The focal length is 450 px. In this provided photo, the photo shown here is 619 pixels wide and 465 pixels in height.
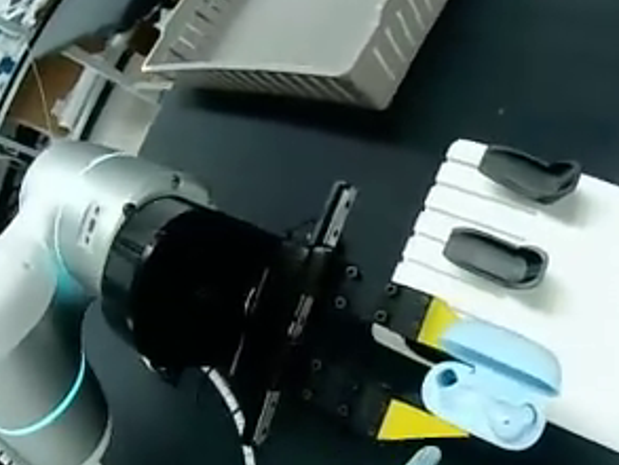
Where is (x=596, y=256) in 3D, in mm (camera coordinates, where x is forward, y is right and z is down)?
(235, 176, 10)

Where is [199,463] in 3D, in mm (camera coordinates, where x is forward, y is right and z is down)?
(389, -120, 217)

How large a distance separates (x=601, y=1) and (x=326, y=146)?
279mm

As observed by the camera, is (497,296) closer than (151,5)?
Yes

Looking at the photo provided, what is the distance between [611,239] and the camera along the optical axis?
9.13 inches

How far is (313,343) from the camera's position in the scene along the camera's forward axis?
0.202 metres

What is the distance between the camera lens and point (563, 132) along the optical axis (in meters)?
0.278

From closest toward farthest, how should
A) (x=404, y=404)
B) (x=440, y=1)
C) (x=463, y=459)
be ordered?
(x=404, y=404), (x=463, y=459), (x=440, y=1)

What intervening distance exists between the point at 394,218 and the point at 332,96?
130 mm

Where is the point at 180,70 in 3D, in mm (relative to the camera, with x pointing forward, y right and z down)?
(465, -152, -181)

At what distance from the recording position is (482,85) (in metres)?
0.327

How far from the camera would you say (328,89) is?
0.367m

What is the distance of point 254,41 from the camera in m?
0.527

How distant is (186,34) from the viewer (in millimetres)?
537

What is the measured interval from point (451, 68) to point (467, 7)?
7.7 cm

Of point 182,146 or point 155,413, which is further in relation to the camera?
point 182,146

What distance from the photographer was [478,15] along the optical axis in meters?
0.353

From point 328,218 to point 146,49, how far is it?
244.7 cm

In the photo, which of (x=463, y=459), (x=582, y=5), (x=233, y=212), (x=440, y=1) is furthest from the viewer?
(x=233, y=212)

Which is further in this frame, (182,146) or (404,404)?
(182,146)

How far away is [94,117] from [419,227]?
2.902 m

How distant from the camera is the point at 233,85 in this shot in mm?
479

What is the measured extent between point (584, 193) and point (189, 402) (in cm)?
39.5
